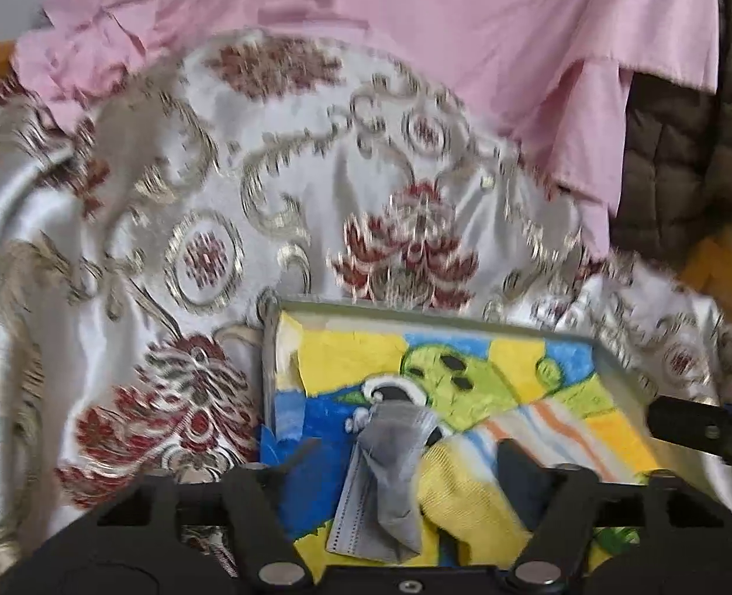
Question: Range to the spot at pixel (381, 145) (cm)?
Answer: Its depth is about 44.3 cm.

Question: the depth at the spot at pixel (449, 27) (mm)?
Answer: Approximately 728 mm.

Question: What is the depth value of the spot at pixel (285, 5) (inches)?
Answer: 25.8 in from the camera.

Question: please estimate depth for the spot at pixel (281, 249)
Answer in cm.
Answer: 36.0 cm.

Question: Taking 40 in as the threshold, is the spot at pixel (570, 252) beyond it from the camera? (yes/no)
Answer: no

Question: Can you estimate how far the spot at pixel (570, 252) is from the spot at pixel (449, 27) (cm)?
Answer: About 52.7 cm apart.

